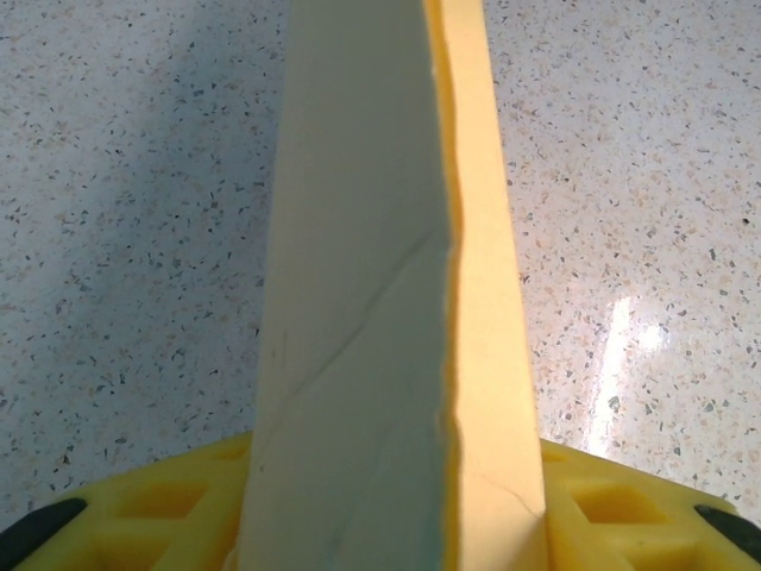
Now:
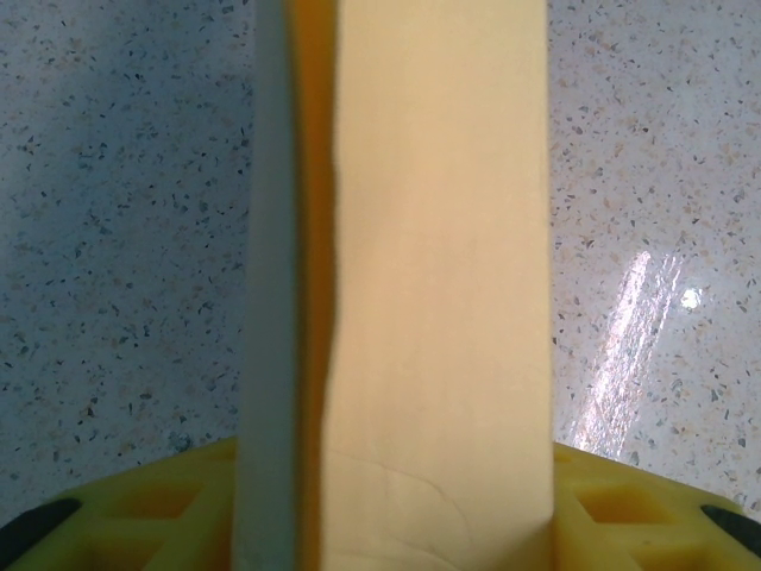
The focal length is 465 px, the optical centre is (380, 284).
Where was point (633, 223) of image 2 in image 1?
[562, 259]
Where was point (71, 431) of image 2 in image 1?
[47, 480]
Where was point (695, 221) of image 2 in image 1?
[616, 255]
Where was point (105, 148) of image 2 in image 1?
[86, 214]
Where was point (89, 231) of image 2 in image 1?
[70, 289]
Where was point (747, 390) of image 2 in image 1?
[676, 403]
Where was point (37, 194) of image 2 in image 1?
[21, 258]
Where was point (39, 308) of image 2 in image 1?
[20, 363]
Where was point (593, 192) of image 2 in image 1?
[526, 234]
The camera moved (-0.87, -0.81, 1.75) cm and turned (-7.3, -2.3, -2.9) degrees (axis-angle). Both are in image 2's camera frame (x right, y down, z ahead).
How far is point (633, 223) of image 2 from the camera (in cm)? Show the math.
Match in image 1: (562, 259)
Lens distortion: small
Corrected for the turn = (562, 259) rotated by (7.3, 2.3, 2.9) degrees = (589, 208)
Shift in x = 589 - 633 = -44 px
Pixels from centre = 589 - 380 = 209 px
Depth = (focal length * move right - pixels from centre * move ahead) / shift = (465 * (-0.87) - 209 * 1.75) / (-44) = (-404.55 - 365.75) / (-44) = -770.3 / (-44) = 17.5 cm
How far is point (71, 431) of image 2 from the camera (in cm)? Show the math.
Match in image 1: (47, 480)
Lens distortion: small
Corrected for the turn = (47, 480) rotated by (7.3, 2.3, 2.9) degrees = (80, 394)
Shift in y = 394 - 431 = -37 px
Pixels from centre = 394 - 284 = 110 px
Depth = (focal length * move down - pixels from centre * move ahead) / shift = (465 * (-0.81) - 110 * 1.75) / (-37) = (-376.65 - 192.5) / (-37) = -569.15 / (-37) = 15.4 cm
